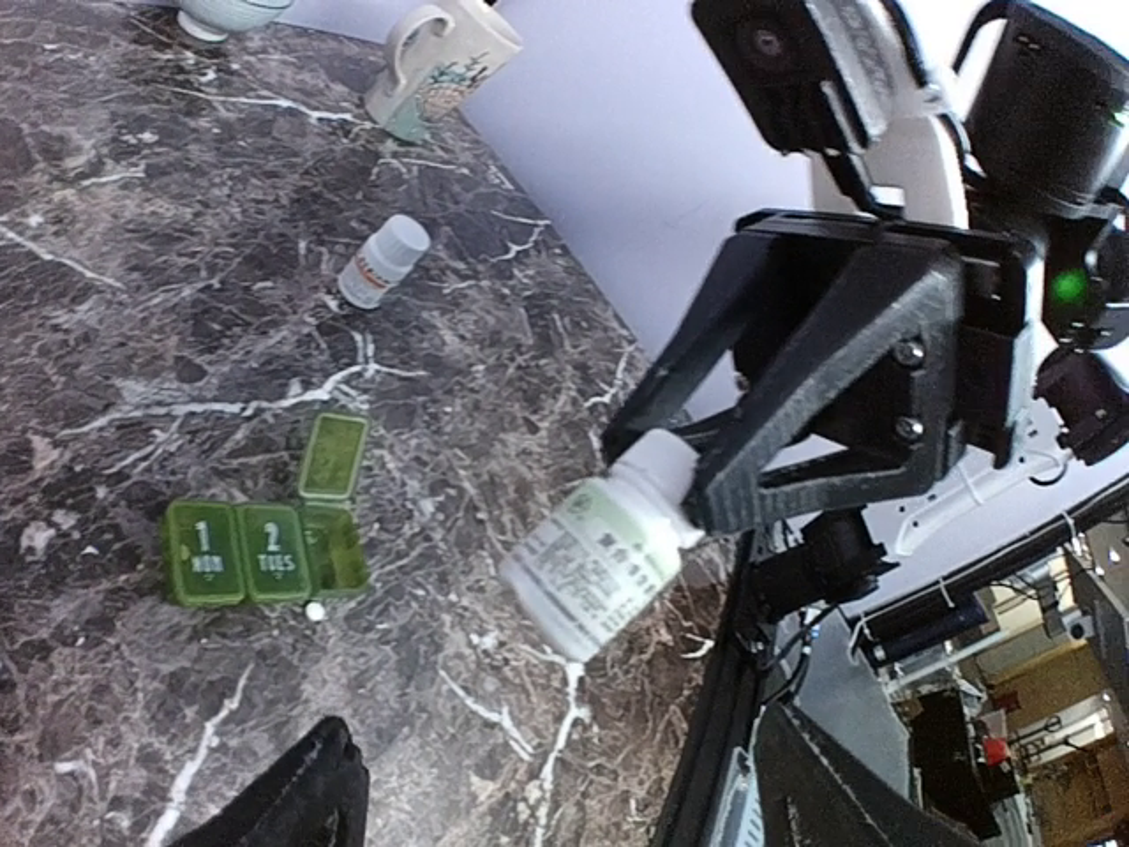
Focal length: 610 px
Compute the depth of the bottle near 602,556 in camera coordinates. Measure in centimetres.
12.1 cm
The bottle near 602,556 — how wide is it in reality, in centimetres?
2.8 cm
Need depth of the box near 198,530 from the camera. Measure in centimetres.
19.8 cm
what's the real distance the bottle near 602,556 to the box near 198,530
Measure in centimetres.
16.2 cm
